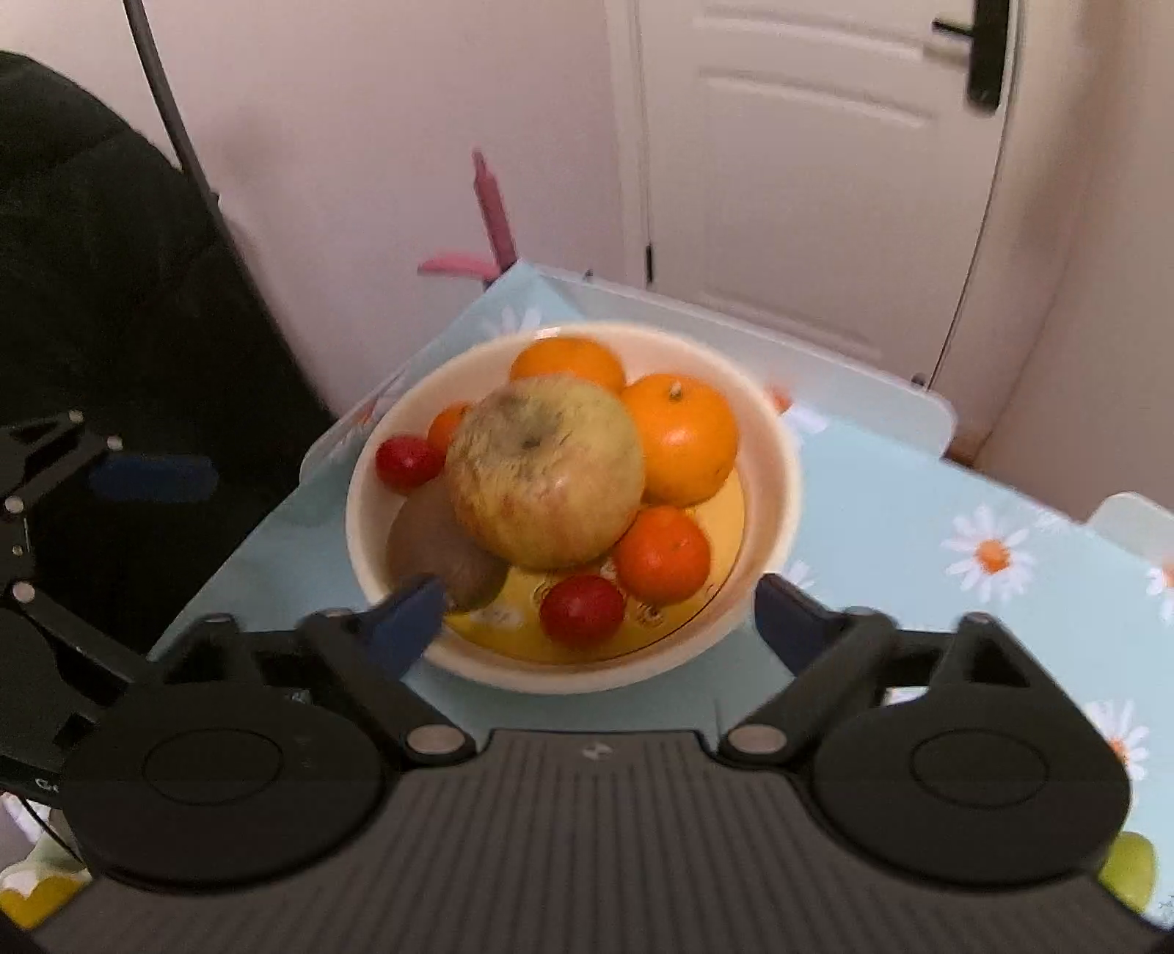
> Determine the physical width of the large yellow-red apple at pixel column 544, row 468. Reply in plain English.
For the large yellow-red apple at pixel column 544, row 468, the width is 6.8 centimeters.
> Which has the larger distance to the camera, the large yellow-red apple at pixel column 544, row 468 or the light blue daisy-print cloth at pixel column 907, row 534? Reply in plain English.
Seen from the camera, of the large yellow-red apple at pixel column 544, row 468 and the light blue daisy-print cloth at pixel column 907, row 534 the further one is the light blue daisy-print cloth.
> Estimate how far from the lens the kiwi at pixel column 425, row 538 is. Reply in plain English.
The kiwi at pixel column 425, row 538 has a depth from the camera of 20.7 centimeters.
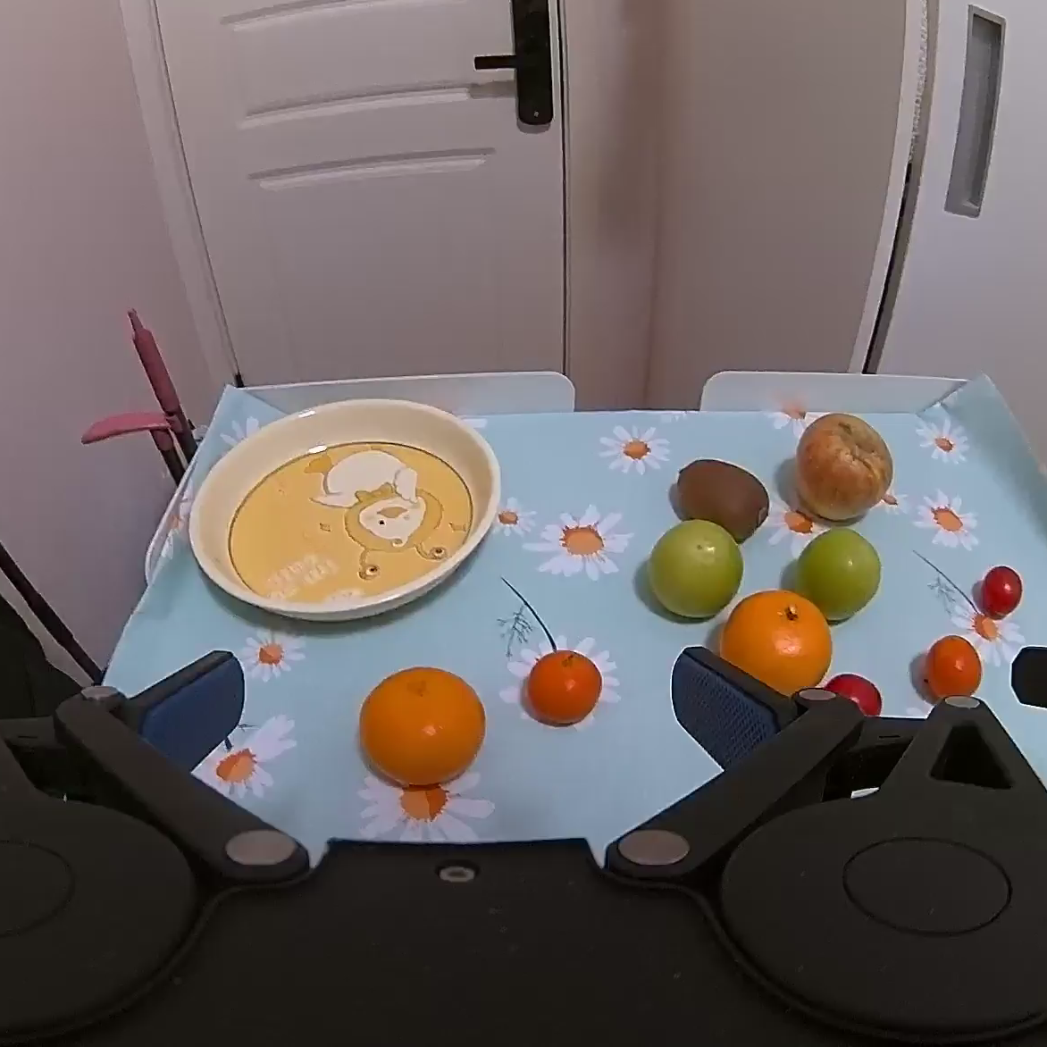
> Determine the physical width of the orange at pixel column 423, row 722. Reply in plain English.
For the orange at pixel column 423, row 722, the width is 5.7 centimeters.
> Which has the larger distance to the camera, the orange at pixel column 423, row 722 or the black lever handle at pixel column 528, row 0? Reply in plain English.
Seen from the camera, of the orange at pixel column 423, row 722 and the black lever handle at pixel column 528, row 0 the further one is the black lever handle.
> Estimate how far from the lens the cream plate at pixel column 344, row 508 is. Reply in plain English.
The cream plate at pixel column 344, row 508 has a depth from the camera of 44.7 centimeters.
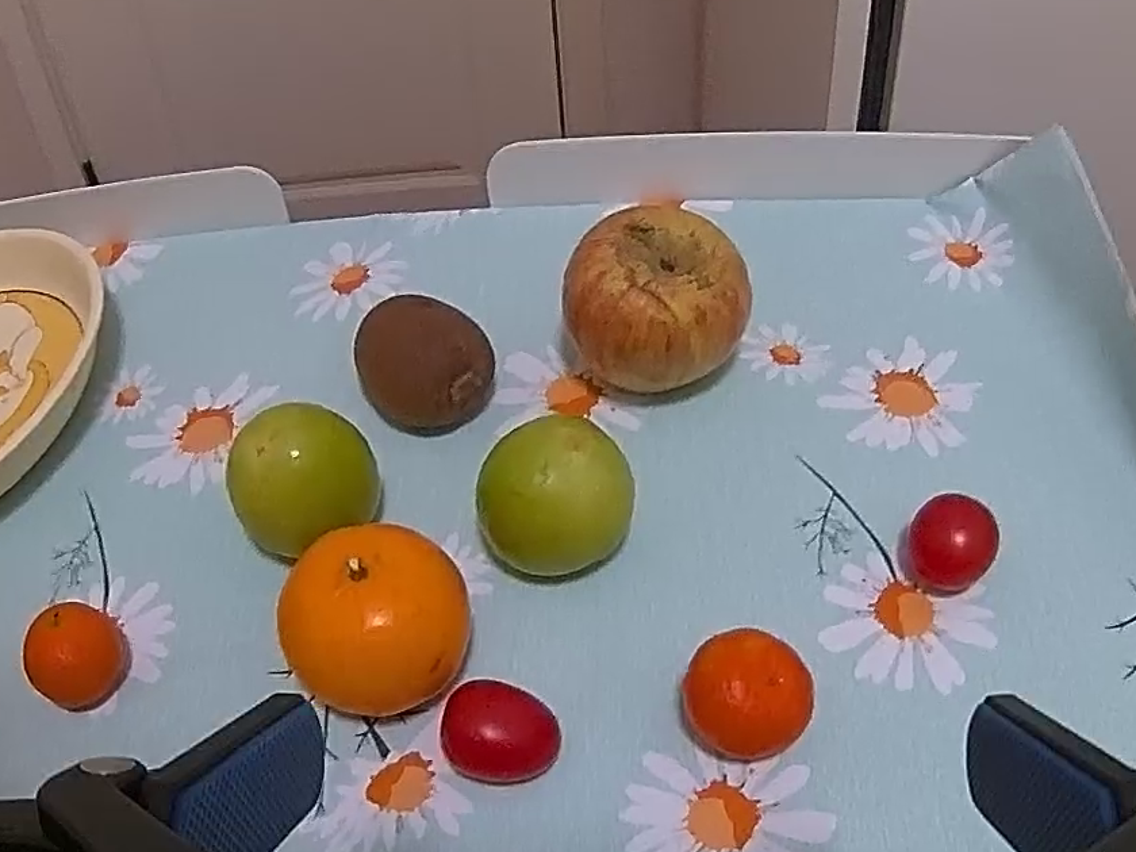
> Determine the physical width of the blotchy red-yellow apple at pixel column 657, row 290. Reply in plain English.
For the blotchy red-yellow apple at pixel column 657, row 290, the width is 7.0 centimeters.
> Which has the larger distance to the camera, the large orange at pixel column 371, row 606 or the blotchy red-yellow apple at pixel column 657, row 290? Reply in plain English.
Seen from the camera, of the large orange at pixel column 371, row 606 and the blotchy red-yellow apple at pixel column 657, row 290 the further one is the blotchy red-yellow apple.
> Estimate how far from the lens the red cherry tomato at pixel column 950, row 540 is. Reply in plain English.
The red cherry tomato at pixel column 950, row 540 has a depth from the camera of 32.7 centimeters.
